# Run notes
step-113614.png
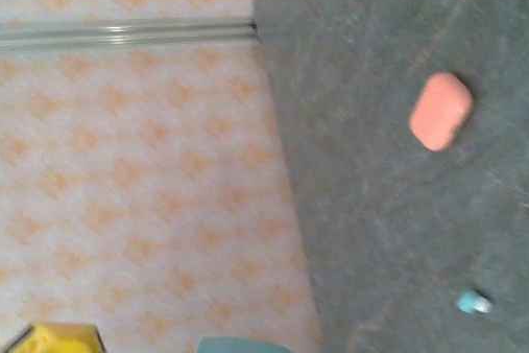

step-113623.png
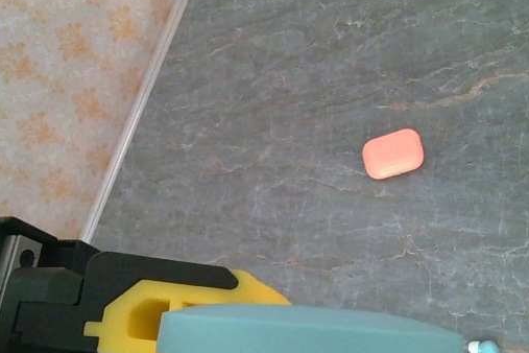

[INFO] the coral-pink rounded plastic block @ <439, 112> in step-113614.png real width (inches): 1.7
